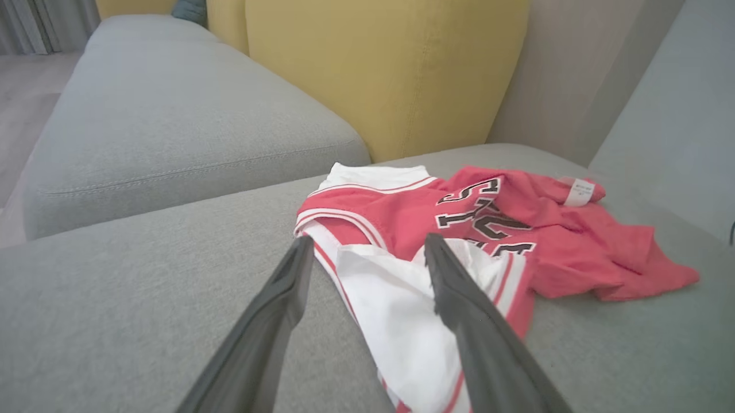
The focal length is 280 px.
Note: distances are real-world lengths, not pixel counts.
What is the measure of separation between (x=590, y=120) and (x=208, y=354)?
0.78 metres

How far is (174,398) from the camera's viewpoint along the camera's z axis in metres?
0.14

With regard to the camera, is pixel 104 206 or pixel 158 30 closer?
pixel 104 206

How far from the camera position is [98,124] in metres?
0.43

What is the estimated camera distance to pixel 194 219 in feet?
0.88

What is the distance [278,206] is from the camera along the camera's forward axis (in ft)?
0.97

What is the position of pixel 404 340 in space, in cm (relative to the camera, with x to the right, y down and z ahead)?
(2.1, 6.9, 15.8)

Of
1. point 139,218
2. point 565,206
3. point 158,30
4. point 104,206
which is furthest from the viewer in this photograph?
point 158,30

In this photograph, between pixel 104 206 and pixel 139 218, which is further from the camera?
pixel 104 206

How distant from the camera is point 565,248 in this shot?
0.24m

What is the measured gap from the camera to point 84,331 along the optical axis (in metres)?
0.17

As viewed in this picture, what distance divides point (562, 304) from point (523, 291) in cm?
6.3

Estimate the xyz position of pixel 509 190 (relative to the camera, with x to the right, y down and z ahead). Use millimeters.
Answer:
(141, -29, 278)

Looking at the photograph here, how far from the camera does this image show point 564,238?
9.95 inches

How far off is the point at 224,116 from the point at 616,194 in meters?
0.67

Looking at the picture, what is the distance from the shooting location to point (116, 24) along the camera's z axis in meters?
1.37

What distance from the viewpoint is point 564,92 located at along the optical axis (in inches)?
23.06

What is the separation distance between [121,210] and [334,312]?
0.36 metres

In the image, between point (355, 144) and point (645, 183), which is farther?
point (645, 183)

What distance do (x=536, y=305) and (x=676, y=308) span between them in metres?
0.16

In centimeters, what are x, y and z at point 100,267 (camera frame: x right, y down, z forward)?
(-20.6, 3.8, 20.8)

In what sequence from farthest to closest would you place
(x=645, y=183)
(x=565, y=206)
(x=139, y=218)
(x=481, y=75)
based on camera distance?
1. (x=645, y=183)
2. (x=481, y=75)
3. (x=565, y=206)
4. (x=139, y=218)

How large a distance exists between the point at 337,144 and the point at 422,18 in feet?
0.85
